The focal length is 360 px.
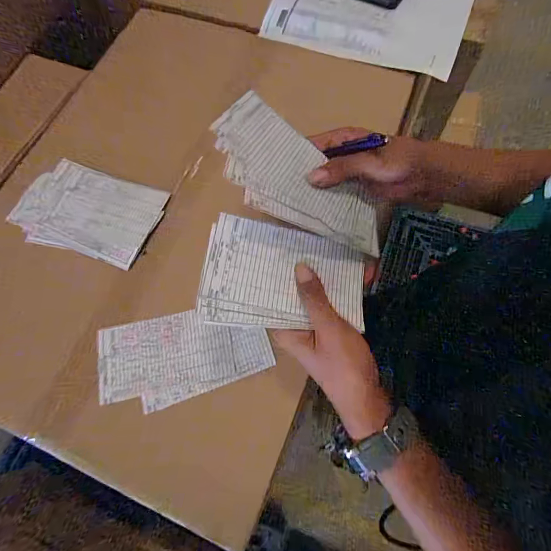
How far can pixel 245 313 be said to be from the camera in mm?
305

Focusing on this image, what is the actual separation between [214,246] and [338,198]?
0.13 metres

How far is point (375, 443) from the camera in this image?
29.4 cm

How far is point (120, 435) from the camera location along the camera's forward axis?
0.40 metres

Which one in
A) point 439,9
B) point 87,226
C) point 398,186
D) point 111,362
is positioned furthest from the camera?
point 439,9

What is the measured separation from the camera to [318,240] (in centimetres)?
34.1

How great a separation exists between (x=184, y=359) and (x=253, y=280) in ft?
0.47

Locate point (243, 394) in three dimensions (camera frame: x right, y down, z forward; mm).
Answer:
(-39, 147, 456)

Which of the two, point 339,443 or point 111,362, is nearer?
point 339,443

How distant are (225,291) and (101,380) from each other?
0.19m

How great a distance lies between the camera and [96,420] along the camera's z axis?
1.336 feet

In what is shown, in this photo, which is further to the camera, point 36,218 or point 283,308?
point 36,218

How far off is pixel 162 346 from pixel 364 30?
1.732 feet

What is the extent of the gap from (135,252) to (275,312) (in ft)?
0.70

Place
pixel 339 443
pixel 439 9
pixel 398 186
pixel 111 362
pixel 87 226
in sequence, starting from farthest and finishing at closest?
pixel 439 9
pixel 87 226
pixel 111 362
pixel 398 186
pixel 339 443

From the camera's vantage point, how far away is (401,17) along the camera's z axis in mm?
510

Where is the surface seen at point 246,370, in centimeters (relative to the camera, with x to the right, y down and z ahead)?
(-3.0, 9.9, 38.7)

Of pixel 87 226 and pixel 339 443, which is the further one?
pixel 87 226

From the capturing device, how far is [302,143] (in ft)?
1.14

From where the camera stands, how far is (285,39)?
1.702ft

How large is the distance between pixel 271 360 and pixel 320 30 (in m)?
0.48

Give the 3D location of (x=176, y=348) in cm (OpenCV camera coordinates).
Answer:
(-10.7, 7.9, 40.3)

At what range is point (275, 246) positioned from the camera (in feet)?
1.09
